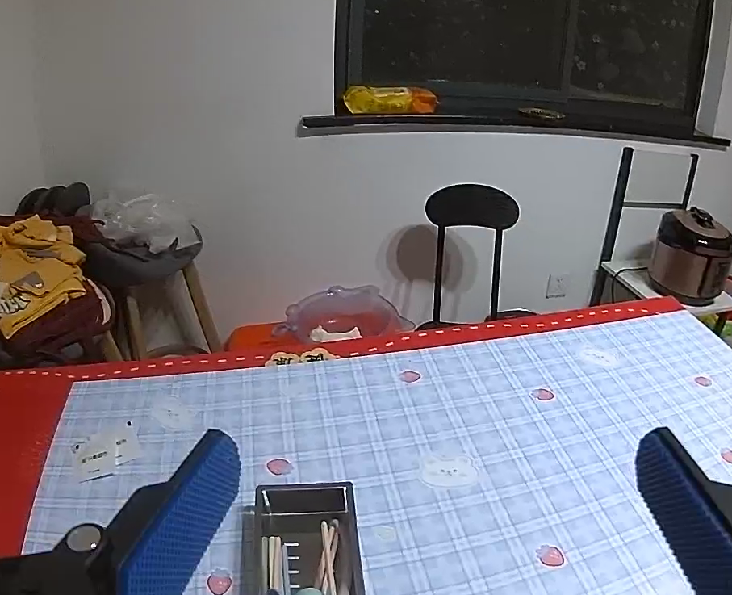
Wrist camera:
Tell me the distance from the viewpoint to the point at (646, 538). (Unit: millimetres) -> 417 mm
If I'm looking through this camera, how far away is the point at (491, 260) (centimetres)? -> 155.7 cm
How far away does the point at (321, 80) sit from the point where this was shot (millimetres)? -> 1226 mm
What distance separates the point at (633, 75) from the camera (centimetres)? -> 147.6 cm
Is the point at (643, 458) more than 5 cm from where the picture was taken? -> Yes
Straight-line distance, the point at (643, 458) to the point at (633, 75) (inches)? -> 72.5 in
